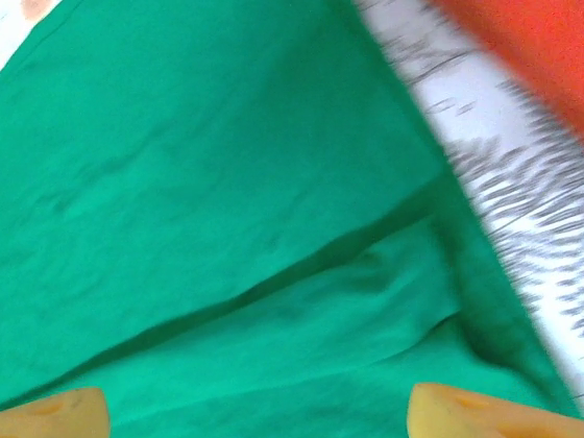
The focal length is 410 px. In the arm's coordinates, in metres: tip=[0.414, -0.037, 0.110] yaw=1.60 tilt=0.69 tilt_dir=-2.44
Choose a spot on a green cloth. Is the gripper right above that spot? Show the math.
Green cloth: pixel (198, 213)
Going straight down, the gripper lands at: (348, 350)
Error right in the image ≈ -0.079 m
Error up in the image ≈ 0.066 m
Image right, in the arm's axes = (cos(yaw), sin(yaw)) = (cos(1.60), sin(1.60)) = (-0.029, 1.000)
Image up, in the arm's axes = (-sin(yaw), cos(yaw)) = (-1.000, -0.029)
Move = error right × image right + error up × image up = -0.079 × (-0.029, 1.000) + 0.066 × (-1.000, -0.029) = (-0.064, -0.081) m
Target = tip + move = (0.414, -0.037) + (-0.064, -0.081) = (0.350, -0.118) m
Length of the move = √((-0.064)² + (-0.081)²) = 0.103 m
Lined up (within 0.02 m)? 0.103 ≥ 0.02, so no
